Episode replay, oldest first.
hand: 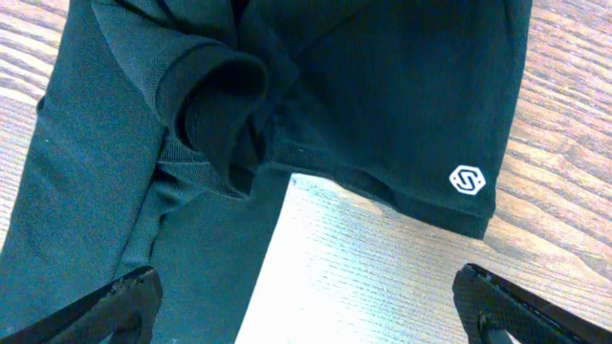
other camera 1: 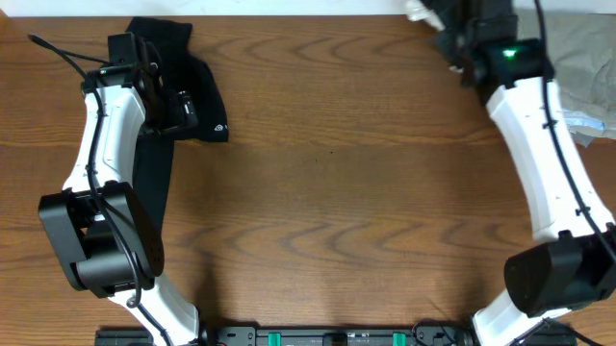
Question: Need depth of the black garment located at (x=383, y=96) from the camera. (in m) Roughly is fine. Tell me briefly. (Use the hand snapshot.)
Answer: Estimated at 0.17 m.

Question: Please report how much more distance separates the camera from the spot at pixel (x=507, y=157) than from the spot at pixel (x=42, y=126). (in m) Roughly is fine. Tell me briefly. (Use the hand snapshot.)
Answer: 0.03 m.

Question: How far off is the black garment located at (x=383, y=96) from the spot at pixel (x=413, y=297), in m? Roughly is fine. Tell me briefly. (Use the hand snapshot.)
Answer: Straight line: 0.13 m.

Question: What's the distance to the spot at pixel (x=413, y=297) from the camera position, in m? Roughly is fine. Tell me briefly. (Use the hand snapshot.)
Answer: Roughly 0.21 m.

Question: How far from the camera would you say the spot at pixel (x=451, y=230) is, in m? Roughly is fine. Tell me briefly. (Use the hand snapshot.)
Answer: Its depth is about 0.19 m.

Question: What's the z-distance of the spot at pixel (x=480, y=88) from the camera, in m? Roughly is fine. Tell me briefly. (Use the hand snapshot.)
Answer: 0.17 m, roughly.

